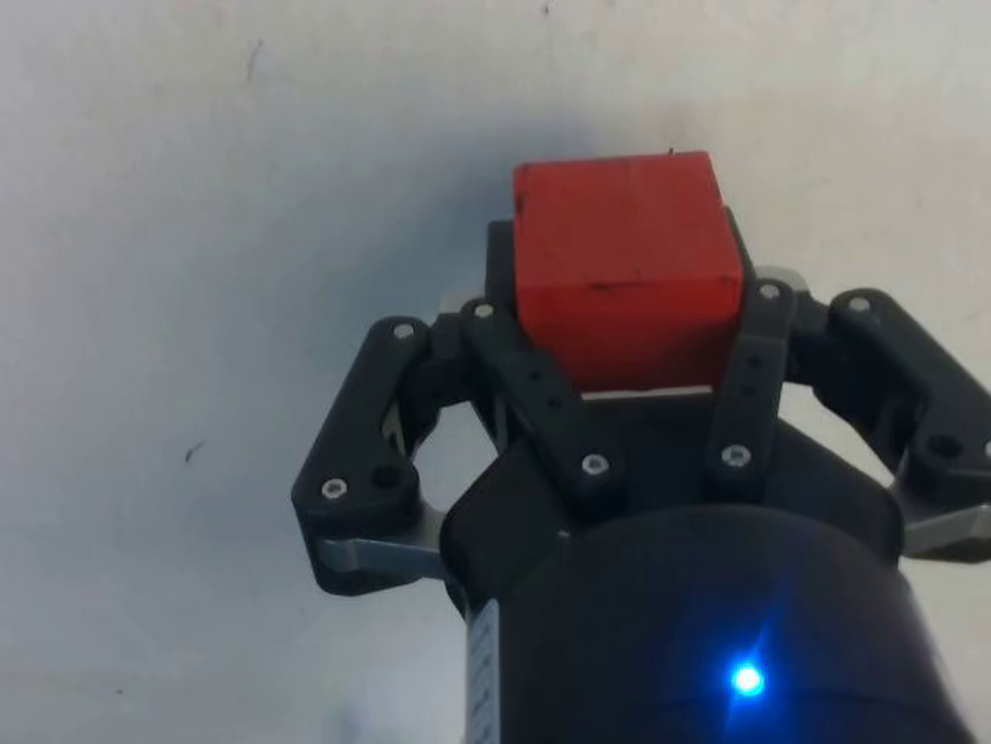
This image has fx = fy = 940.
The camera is 25.3 centimeters above the tabletop.
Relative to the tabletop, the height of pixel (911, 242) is 0.0 centimeters.
